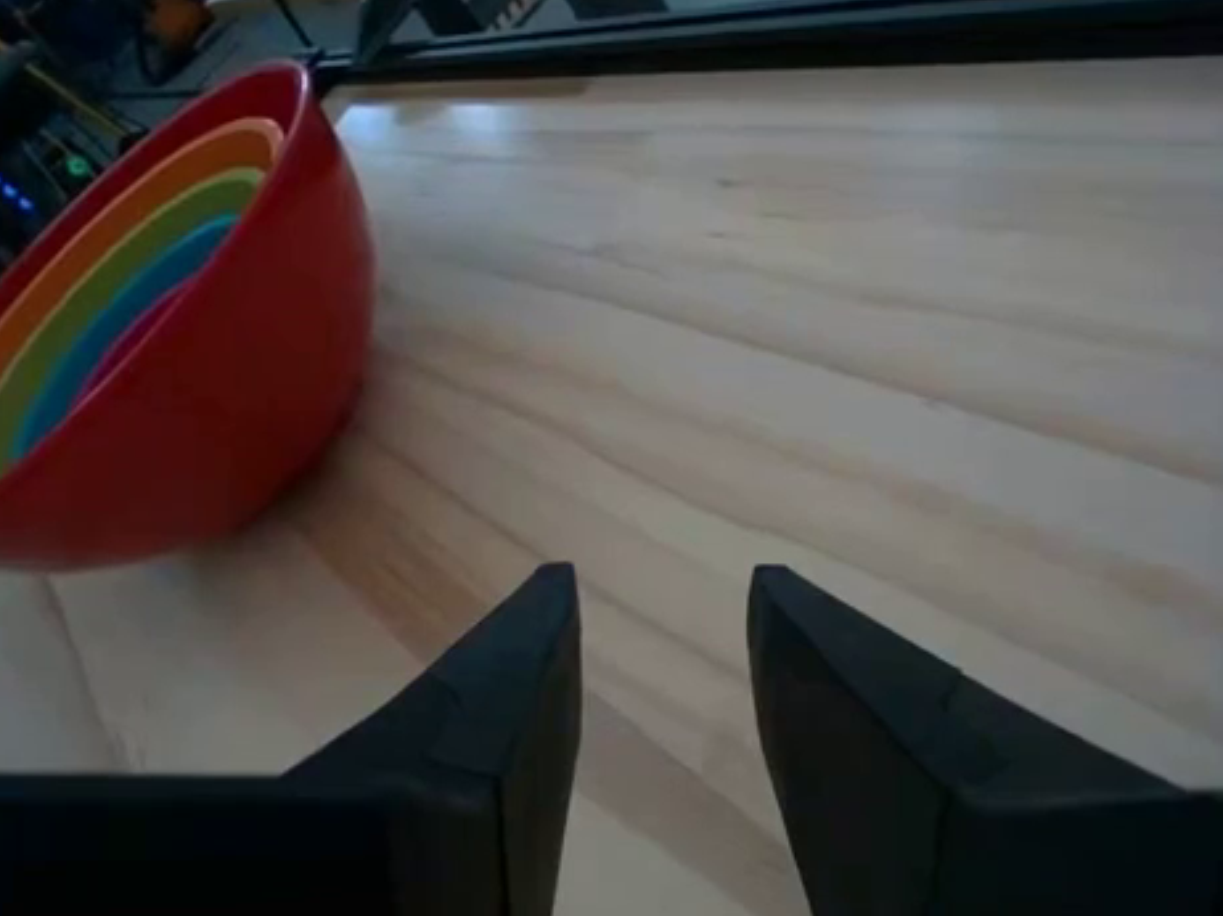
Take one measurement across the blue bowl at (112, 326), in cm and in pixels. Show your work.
Real span ~ 13.9 cm
Edge pixels: (16, 437), (214, 219)
Span in pixels = sqrt((214 - 16)**2 + (437 - 219)**2) = 294 px
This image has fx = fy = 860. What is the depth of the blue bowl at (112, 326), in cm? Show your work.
Distance from the camera = focal length * real span / span in pixels = 860 * 13.9 / 294 = 40.7 cm
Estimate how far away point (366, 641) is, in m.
0.30
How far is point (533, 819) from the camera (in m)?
0.07
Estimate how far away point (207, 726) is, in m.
0.32
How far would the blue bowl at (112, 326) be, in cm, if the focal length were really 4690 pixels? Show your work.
Distance from the camera = focal length * real span / span in pixels = 4690 * 13.9 / 294 = 221.7 cm
